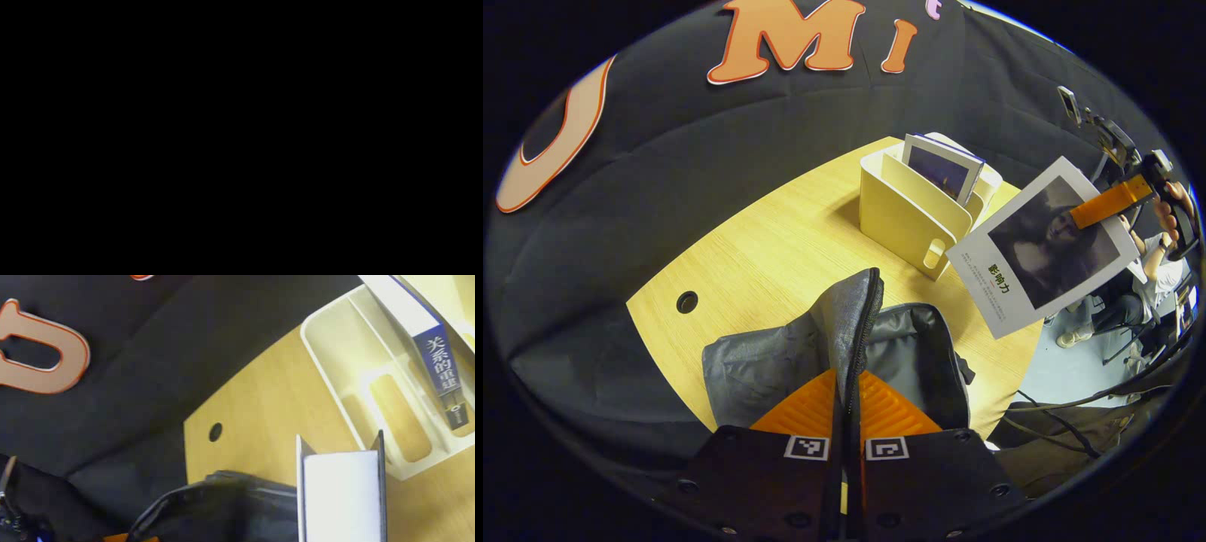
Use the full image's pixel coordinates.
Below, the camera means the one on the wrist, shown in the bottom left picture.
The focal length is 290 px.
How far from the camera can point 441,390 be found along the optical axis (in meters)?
0.232

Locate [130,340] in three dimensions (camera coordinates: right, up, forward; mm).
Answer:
(-247, 170, 592)

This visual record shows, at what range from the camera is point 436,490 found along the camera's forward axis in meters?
0.295

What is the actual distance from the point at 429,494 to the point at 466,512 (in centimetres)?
6.2

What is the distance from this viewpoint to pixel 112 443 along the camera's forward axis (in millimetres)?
911

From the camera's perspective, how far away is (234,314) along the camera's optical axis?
0.604 meters

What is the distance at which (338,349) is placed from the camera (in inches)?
15.96

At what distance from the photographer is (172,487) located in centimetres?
82.7

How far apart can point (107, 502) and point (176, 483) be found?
0.258 meters

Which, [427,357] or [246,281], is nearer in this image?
[427,357]

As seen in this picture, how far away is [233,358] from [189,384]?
5.72 inches

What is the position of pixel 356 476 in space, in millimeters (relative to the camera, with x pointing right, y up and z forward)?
(48, -31, 107)

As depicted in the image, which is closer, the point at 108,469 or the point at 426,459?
the point at 426,459

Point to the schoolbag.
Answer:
[229,522]

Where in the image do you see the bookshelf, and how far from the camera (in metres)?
(390, 378), 0.425 metres

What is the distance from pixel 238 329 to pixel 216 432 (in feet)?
1.001

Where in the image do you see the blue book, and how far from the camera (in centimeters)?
[431, 348], 19.1 centimeters

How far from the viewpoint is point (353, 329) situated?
0.380 metres

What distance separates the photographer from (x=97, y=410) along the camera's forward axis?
0.754 m

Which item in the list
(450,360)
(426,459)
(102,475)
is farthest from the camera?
(102,475)
